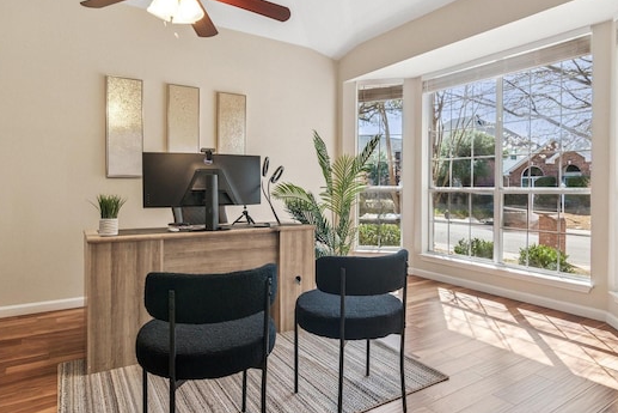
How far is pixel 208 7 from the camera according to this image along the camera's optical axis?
4309 millimetres

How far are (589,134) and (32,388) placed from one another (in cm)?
462

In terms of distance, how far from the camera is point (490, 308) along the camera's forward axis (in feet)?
12.3

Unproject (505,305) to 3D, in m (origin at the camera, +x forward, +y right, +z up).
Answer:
(3.83, 1.92, -0.97)

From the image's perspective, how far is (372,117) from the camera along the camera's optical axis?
5.42m

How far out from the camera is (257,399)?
220 centimetres

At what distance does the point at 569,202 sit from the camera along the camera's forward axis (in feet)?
12.2

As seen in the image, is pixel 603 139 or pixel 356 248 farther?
pixel 356 248

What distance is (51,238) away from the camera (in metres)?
3.83

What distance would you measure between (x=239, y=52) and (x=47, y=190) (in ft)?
8.22

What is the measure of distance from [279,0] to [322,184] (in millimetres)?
2311

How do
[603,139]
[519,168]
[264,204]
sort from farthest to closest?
[264,204]
[519,168]
[603,139]

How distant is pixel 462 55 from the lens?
427 centimetres

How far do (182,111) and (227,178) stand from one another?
1.84 m

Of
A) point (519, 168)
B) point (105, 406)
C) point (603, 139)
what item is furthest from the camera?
point (519, 168)

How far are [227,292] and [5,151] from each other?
128 inches

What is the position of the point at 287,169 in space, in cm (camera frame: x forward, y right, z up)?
(517, -27, 48)

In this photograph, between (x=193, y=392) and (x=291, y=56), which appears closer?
(x=193, y=392)

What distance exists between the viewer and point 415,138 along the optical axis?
16.7 ft

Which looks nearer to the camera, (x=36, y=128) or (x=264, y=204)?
(x=36, y=128)

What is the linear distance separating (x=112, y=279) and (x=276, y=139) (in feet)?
9.77

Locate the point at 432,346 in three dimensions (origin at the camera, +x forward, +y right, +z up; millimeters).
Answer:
(2888, 903, -1020)

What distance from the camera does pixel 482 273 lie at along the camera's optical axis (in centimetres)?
436
